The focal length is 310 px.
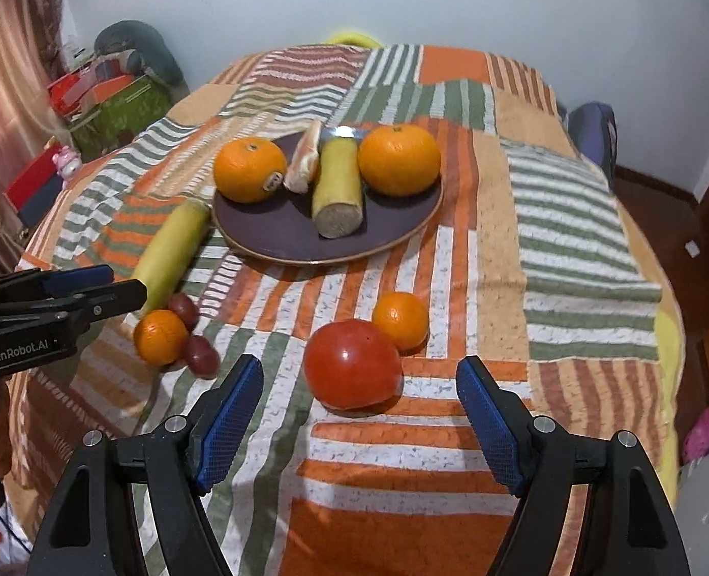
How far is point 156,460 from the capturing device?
57 mm

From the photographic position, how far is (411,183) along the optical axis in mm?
225

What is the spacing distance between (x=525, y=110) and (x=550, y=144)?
7.9cm

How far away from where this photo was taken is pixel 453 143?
0.30 metres

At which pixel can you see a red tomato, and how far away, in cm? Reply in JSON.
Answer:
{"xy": [352, 363], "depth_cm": 14.1}

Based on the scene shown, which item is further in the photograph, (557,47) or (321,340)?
(557,47)

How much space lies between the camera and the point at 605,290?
0.17 metres

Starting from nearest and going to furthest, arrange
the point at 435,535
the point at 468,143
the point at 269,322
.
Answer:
the point at 435,535, the point at 269,322, the point at 468,143

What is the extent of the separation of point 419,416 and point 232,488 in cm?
10.5

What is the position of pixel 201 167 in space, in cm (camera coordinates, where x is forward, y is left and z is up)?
(30.0, 16.9, 13.3)

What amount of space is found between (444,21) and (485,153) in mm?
1099

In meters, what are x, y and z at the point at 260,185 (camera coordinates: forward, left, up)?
(0.229, 0.073, 0.080)

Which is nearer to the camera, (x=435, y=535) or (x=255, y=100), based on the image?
(x=435, y=535)

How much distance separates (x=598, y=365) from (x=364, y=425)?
152mm

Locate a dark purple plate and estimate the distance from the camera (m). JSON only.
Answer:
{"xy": [286, 236], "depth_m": 0.230}

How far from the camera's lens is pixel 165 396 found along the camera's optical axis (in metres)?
0.16

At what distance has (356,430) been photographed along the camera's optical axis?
0.15 meters

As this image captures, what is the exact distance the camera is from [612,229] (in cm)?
21.8

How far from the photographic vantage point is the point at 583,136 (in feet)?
2.97
